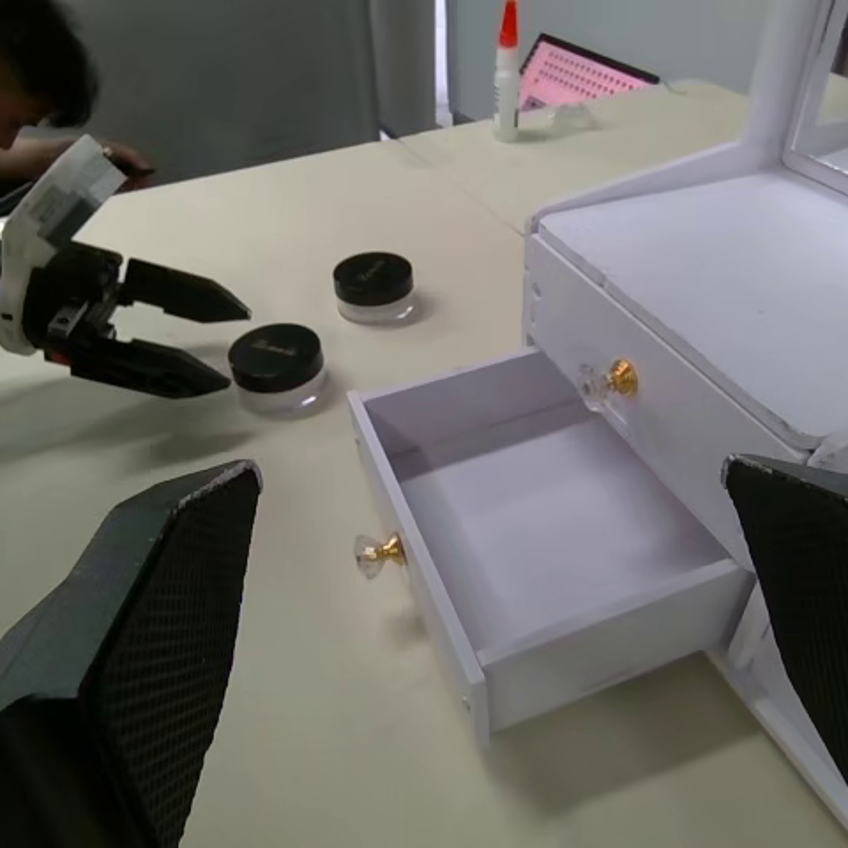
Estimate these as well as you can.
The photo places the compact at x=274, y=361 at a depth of 15.4 in.
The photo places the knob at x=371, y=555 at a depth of 10.8 in.
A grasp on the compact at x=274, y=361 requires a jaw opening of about 2.0 in.
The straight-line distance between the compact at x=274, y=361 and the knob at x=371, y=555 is 6.2 in.
